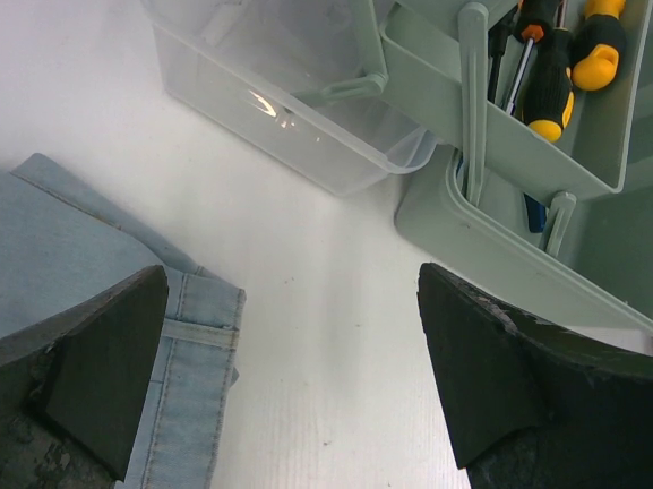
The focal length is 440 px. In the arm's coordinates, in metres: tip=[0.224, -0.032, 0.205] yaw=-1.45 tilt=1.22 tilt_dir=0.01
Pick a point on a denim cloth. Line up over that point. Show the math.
Denim cloth: at (25, 245)
Where the gripper would land: (225, 319)
Offset right in the image ~ -0.129 m
Offset up in the image ~ 0.045 m
Image right, in the arm's axes = (cos(yaw), sin(yaw)) = (cos(-1.45), sin(-1.45)) = (0.121, -0.993)
Image up, in the arm's axes = (-sin(yaw), cos(yaw)) = (0.993, 0.121)
Move = offset right * image right + offset up * image up = -0.129 * (0.121, -0.993) + 0.045 * (0.993, 0.121) = (0.029, 0.134) m
New position = tip + move = (0.224, -0.032) + (0.029, 0.134) = (0.253, 0.102) m
Distance to move = sqrt(0.029**2 + 0.134**2) = 0.137 m
Lined up before moving (within 0.02 m)? 0.137 >= 0.02, so no
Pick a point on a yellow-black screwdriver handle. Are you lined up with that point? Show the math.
Yellow-black screwdriver handle: at (548, 101)
Where the gripper would land: (225, 319)
Offset right in the image ~ 0.180 m
Offset up in the image ~ 0.126 m
Image right, in the arm's axes = (cos(yaw), sin(yaw)) = (cos(-1.45), sin(-1.45)) = (0.121, -0.993)
Image up, in the arm's axes = (-sin(yaw), cos(yaw)) = (0.993, 0.121)
Move = offset right * image right + offset up * image up = 0.180 * (0.121, -0.993) + 0.126 * (0.993, 0.121) = (0.147, -0.163) m
New position = tip + move = (0.224, -0.032) + (0.147, -0.163) = (0.371, -0.195) m
Distance to move = sqrt(0.147**2 + (-0.163)**2) = 0.219 m
Lined up (within 0.02 m)? 0.219 >= 0.02, so no
